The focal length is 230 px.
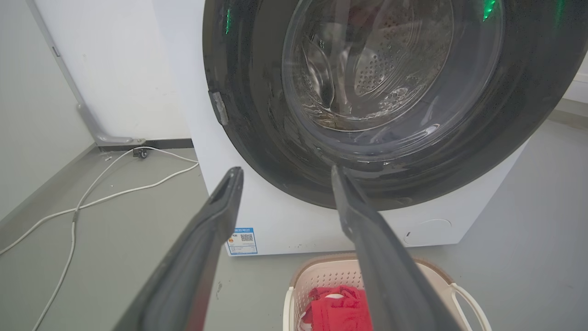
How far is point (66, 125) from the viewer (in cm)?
91.4

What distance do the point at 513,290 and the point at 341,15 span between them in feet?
2.433

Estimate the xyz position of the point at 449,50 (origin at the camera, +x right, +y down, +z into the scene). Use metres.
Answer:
(0.248, -0.171, 0.355)

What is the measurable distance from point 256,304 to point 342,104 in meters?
0.498

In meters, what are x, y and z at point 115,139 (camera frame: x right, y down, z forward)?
(-0.874, -0.087, 1.078)

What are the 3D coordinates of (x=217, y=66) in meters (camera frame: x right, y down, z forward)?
(-0.102, -0.120, 0.299)

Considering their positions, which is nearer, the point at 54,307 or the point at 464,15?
the point at 464,15

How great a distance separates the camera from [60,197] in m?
0.874

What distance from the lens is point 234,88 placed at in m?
0.316

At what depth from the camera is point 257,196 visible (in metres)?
0.471

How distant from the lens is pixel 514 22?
279mm

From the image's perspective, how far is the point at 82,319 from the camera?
51.3 centimetres

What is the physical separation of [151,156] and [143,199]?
0.322 metres

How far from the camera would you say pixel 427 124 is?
1.320ft

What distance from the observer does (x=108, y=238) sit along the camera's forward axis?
0.711 meters

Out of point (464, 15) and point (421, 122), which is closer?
point (464, 15)

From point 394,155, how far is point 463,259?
0.443 metres

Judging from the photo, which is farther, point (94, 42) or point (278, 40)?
point (94, 42)

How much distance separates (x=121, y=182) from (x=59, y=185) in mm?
285

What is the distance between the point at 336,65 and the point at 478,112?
241 mm

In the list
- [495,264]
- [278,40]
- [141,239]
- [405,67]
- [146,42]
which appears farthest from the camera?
[146,42]

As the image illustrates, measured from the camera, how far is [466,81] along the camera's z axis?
355 millimetres

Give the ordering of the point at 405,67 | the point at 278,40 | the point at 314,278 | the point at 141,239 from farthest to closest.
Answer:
1. the point at 141,239
2. the point at 314,278
3. the point at 405,67
4. the point at 278,40
